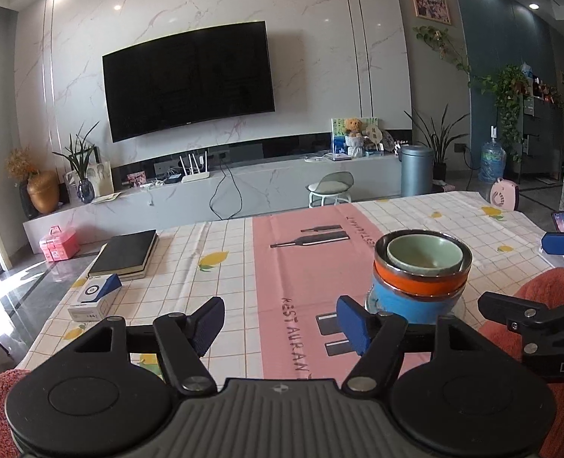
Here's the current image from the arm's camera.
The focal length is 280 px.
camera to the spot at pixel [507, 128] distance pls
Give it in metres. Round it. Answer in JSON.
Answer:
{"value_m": 2.00}
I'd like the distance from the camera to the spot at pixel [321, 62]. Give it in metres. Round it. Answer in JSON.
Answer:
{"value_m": 1.79}
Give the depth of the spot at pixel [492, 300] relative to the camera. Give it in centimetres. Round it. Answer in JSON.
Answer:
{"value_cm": 12}
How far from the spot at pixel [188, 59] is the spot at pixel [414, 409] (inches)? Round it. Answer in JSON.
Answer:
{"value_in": 80}
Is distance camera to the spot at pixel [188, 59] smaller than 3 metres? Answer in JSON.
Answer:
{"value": true}
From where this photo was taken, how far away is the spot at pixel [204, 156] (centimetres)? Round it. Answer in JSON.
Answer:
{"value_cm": 191}
